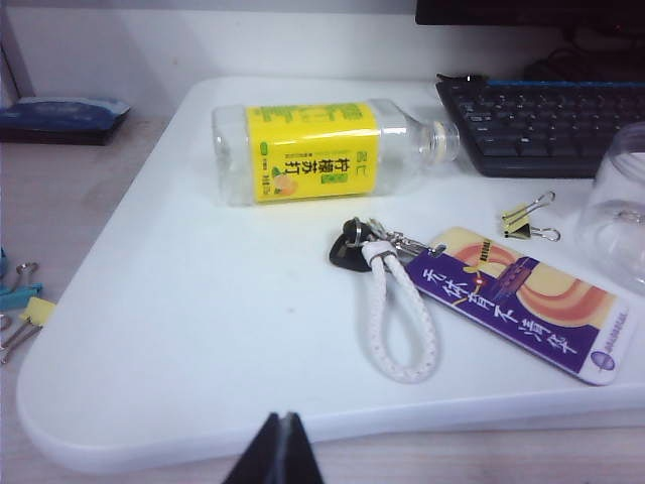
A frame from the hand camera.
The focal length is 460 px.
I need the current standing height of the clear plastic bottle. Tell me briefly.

I'd say 59 mm.

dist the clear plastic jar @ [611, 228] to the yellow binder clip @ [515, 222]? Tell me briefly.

Close to 54 mm.

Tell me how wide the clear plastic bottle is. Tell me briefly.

Looks like 61 mm.

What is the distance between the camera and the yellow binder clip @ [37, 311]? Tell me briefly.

Close to 301 mm.

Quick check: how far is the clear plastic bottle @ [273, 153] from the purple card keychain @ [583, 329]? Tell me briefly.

About 199 mm apart.

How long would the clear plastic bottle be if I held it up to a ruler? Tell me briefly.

It's 176 mm long.

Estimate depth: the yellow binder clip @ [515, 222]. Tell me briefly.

About 303 mm from the camera.

